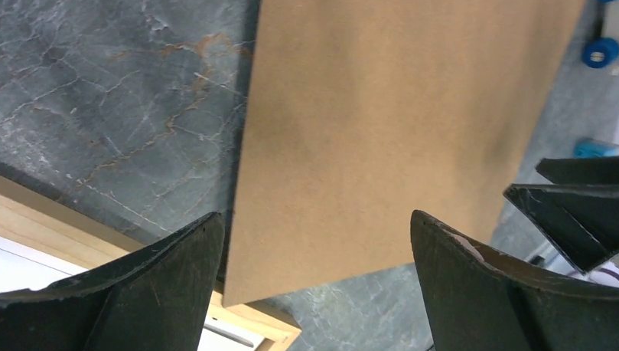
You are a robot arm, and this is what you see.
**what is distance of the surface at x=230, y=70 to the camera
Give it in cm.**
16 cm.

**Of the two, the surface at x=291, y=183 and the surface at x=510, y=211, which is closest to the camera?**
The surface at x=291, y=183.

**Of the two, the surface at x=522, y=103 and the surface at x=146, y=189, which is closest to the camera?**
The surface at x=146, y=189.

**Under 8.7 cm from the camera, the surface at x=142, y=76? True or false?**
False.

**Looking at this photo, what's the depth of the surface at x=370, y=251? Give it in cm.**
26 cm.

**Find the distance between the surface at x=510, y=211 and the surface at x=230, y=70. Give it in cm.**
36 cm.

